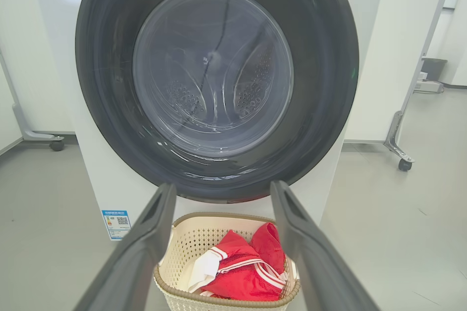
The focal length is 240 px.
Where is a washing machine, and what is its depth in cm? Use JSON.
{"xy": [206, 58], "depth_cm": 47.0}
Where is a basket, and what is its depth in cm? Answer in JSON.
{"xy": [200, 229], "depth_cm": 58.2}
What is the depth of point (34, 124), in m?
1.07
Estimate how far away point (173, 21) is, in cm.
43.4
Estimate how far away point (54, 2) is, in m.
0.40
